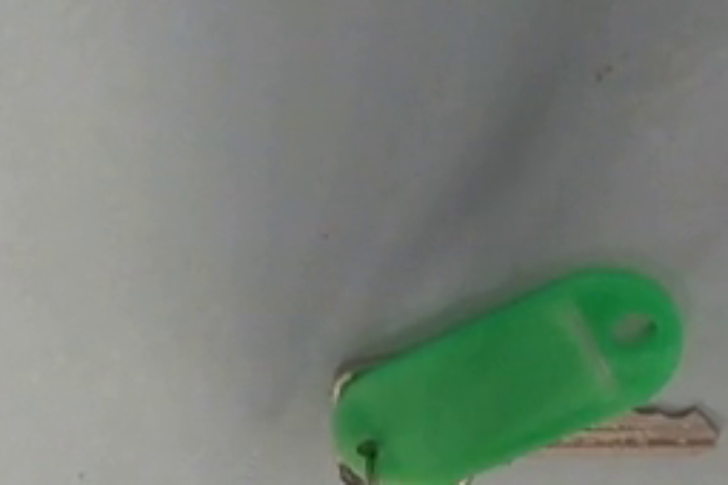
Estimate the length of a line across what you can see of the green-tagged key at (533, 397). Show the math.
True size ~ 5.0 cm
Endpoints: (342, 469), (684, 341)
Size in the image = sqrt((684 - 342)**2 + (469 - 341)**2) = 365 px
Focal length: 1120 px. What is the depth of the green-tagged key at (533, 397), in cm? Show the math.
Depth = focal length * true size / size in the image = 1120 * 5.0 / 365 = 15.3 cm
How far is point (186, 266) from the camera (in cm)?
14.8
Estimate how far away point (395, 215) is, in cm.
14.1
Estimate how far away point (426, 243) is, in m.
0.14
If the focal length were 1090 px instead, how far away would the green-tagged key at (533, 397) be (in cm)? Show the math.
Depth = focal length * true size / size in the image = 1090 * 5.0 / 365 = 14.9 cm
